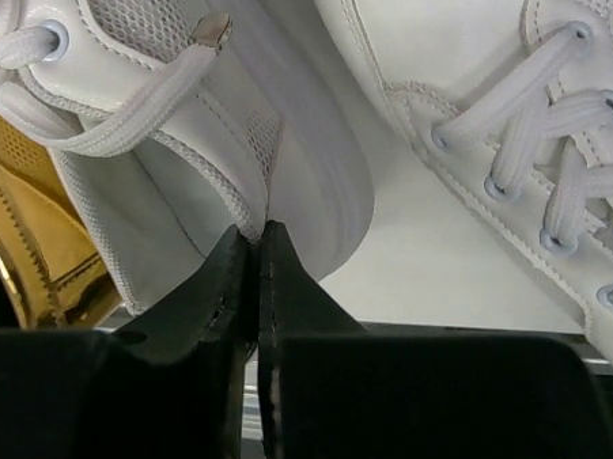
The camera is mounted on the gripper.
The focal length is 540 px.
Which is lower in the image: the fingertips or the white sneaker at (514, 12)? The fingertips.
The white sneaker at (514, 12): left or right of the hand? Right.
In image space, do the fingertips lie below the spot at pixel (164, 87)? Yes.
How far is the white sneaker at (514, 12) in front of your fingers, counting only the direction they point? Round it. ~3 cm.
